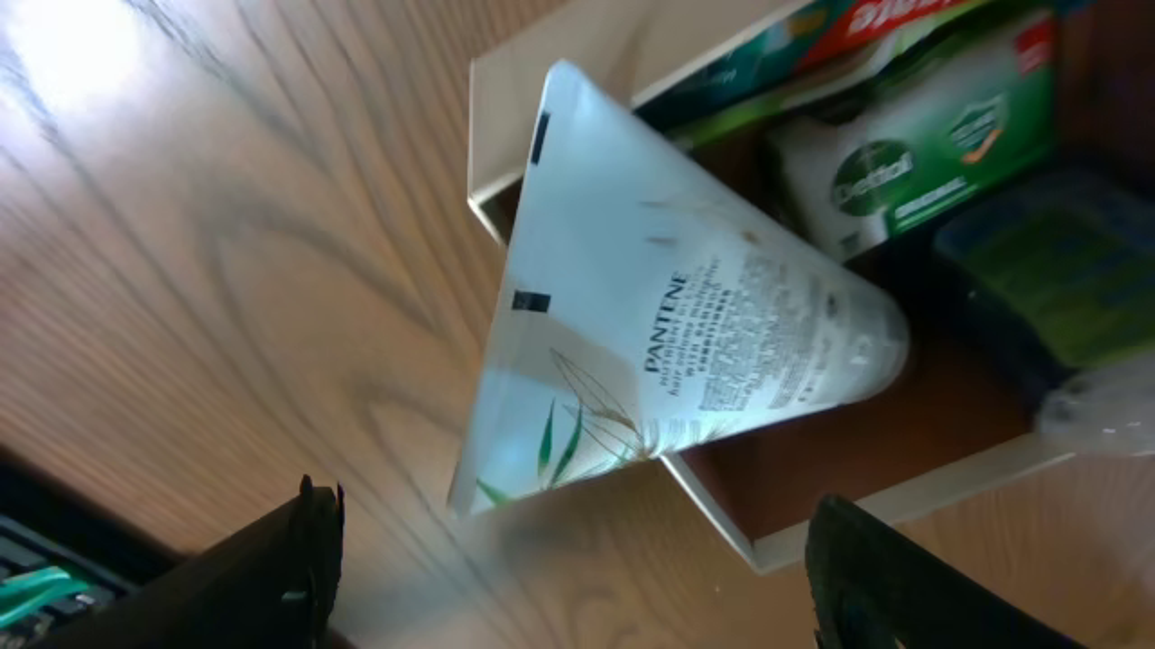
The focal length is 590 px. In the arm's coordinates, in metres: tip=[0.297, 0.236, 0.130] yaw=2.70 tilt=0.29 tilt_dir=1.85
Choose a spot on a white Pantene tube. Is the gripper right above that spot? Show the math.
White Pantene tube: at (668, 343)
Spot straight below the gripper: (554, 456)
Gap right in the picture ≈ 0.026 m
Gap up in the picture ≈ 0.010 m
Picture right, in the arm's axes = (cos(yaw), sin(yaw)) = (cos(2.70), sin(2.70)) = (-0.904, 0.427)
Picture up, in the arm's axes = (-sin(yaw), cos(yaw)) = (-0.427, -0.904)
Move = gap right × picture right + gap up × picture up = 0.026 × (-0.904, 0.427) + 0.010 × (-0.427, -0.904) = (-0.028, 0.002) m
Goal = tip + move = (0.297, 0.236) + (-0.028, 0.002) = (0.269, 0.238) m
Distance to move = √((-0.028)² + 0.002²) = 0.028 m
Lined up (within 0.02 m)? 0.028 ≥ 0.02, so no
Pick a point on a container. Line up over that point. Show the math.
Container: at (905, 505)
Spot straight below the gripper: (554, 456)
Gap right in the picture ≈ 0.134 m
Gap up in the picture ≈ -0.096 m
Picture right, in the arm's axes = (cos(yaw), sin(yaw)) = (cos(2.70), sin(2.70)) = (-0.904, 0.427)
Picture up, in the arm's axes = (-sin(yaw), cos(yaw)) = (-0.427, -0.904)
Move = gap right × picture right + gap up × picture up = 0.134 × (-0.904, 0.427) + (-0.096) × (-0.427, -0.904) = (-0.080, 0.144) m
Goal = tip + move = (0.297, 0.236) + (-0.080, 0.144) = (0.217, 0.380) m
Distance to move = √((-0.080)² + 0.144²) = 0.165 m
Already lined up (within 0.02 m)? 0.165 ≥ 0.02, so no
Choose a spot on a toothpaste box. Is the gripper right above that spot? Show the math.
Toothpaste box: at (793, 44)
Spot straight below the gripper: (554, 456)
Gap right in the picture ≈ 0.091 m
Gap up in the picture ≈ 0.046 m
Picture right, in the arm's axes = (cos(yaw), sin(yaw)) = (cos(2.70), sin(2.70)) = (-0.904, 0.427)
Picture up, in the arm's axes = (-sin(yaw), cos(yaw)) = (-0.427, -0.904)
Move = gap right × picture right + gap up × picture up = 0.091 × (-0.904, 0.427) + 0.046 × (-0.427, -0.904) = (-0.102, -0.003) m
Goal = tip + move = (0.297, 0.236) + (-0.102, -0.003) = (0.195, 0.233) m
Distance to move = √((-0.102)² + (-0.003)²) = 0.102 m
Lined up (within 0.02 m)? 0.102 ≥ 0.02, so no
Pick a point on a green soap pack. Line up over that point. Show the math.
Green soap pack: at (905, 154)
Spot straight below the gripper: (554, 456)
Gap right in the picture ≈ 0.127 m
Gap up in the picture ≈ 0.017 m
Picture right, in the arm's axes = (cos(yaw), sin(yaw)) = (cos(2.70), sin(2.70)) = (-0.904, 0.427)
Picture up, in the arm's axes = (-sin(yaw), cos(yaw)) = (-0.427, -0.904)
Move = gap right × picture right + gap up × picture up = 0.127 × (-0.904, 0.427) + 0.017 × (-0.427, -0.904) = (-0.122, 0.039) m
Goal = tip + move = (0.297, 0.236) + (-0.122, 0.039) = (0.175, 0.275) m
Distance to move = √((-0.122)² + 0.039²) = 0.128 m
Already lined up (within 0.02 m)? 0.128 ≥ 0.02, so no
